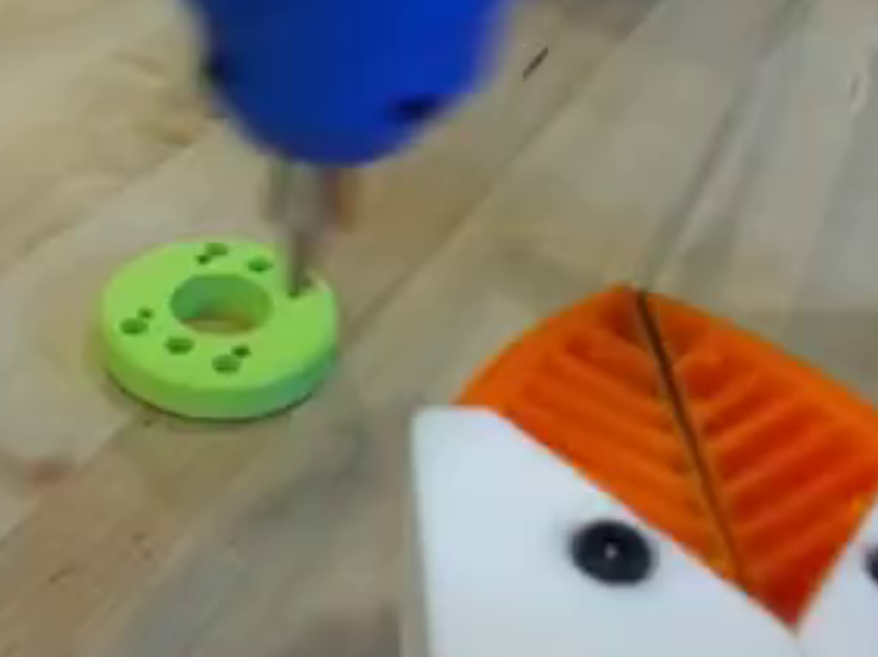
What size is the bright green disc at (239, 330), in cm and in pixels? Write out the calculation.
Real span ≈ 8.5 cm
Opposite edges: (101, 330), (337, 330)
Span in the image = 337 − 101 = 236 px
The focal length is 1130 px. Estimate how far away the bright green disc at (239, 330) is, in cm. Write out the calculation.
Depth = focal length × real span / span in the image = 1130 × 8.5 / 236 = 40.7 cm
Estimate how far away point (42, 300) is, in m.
0.444
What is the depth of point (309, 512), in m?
0.372
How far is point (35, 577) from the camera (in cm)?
33.9
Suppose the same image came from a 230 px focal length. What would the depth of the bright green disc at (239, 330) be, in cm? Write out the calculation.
Depth = focal length × real span / span in the image = 230 × 8.5 / 236 = 8.3 cm
